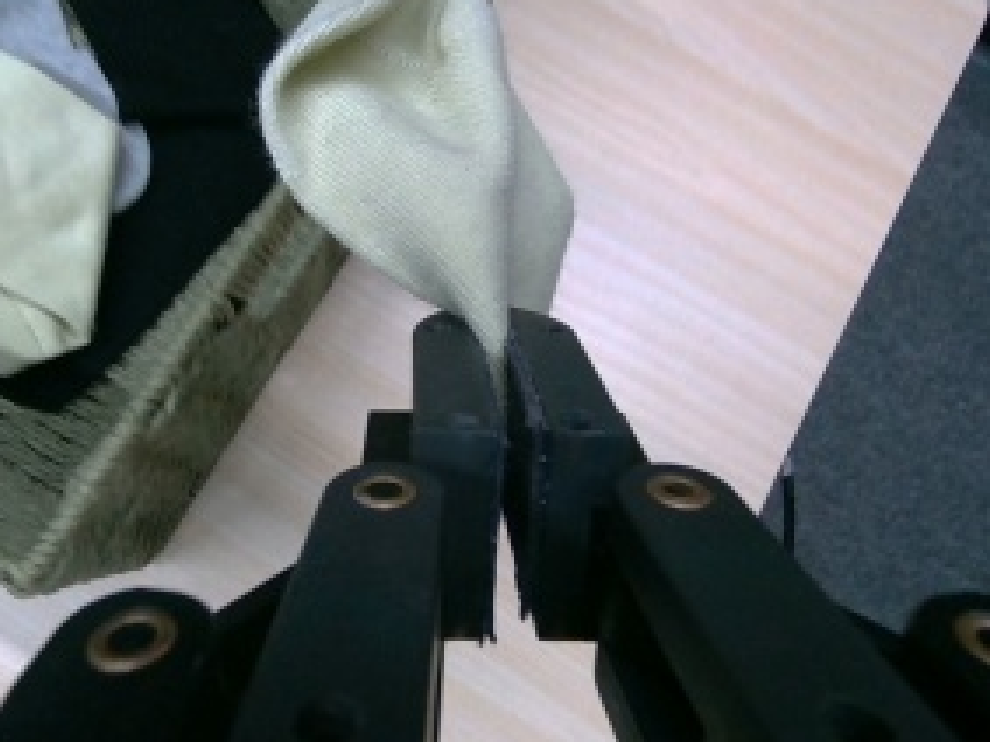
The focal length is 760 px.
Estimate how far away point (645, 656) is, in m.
0.072
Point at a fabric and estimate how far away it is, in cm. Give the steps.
Location: (418, 169)
Edge pixels: (351, 250), (506, 74)
Apparent size = √((506 - 351)² + (250 - 74)²) = 235 px
Real size ≈ 3.7 cm
Depth = focal length × real size / apparent size = 760 × 3.7 / 235 = 12.0 cm
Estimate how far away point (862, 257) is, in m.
0.338
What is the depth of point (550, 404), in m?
0.086
